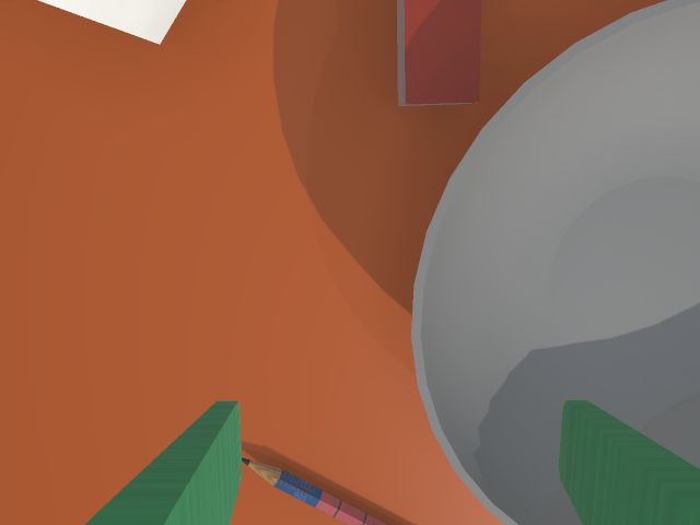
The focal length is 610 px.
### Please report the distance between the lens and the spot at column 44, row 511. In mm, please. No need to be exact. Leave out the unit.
266

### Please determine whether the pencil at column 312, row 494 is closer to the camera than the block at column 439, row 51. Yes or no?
No.

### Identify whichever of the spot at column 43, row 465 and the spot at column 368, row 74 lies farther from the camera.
spot at column 43, row 465

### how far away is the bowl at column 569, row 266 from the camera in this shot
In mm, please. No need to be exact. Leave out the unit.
235

